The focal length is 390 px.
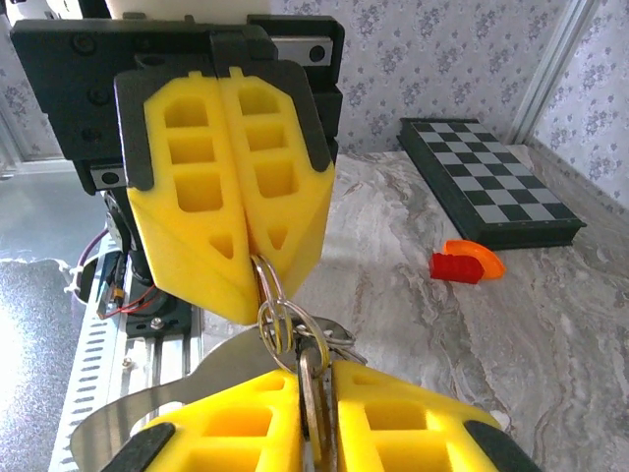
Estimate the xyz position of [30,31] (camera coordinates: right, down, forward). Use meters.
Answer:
(-0.076, -0.055, 0.102)

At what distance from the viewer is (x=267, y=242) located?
9.0 cm

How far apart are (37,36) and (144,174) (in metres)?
0.055

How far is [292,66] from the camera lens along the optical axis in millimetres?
113

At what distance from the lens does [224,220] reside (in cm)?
8.9

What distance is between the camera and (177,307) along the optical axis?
17.88 inches

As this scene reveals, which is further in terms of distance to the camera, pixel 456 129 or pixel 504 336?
pixel 456 129

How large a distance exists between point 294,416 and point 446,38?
2.599 feet

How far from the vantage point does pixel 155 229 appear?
8.7cm

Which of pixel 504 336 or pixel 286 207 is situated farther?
pixel 504 336

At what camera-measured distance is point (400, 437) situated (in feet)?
0.198

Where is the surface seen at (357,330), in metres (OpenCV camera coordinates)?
(0.049, 0.112, 0.456)

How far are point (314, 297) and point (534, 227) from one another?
1.136 ft

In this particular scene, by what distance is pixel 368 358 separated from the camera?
43.0 centimetres

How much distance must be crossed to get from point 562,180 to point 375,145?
14.81 inches

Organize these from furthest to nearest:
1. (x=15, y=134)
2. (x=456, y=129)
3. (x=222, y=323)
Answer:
1. (x=456, y=129)
2. (x=15, y=134)
3. (x=222, y=323)

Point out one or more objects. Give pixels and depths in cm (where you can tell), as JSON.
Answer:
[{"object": "keyring", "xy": [276, 317]}, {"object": "key", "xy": [311, 408], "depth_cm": 7.6}]

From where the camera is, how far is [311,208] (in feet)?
0.313
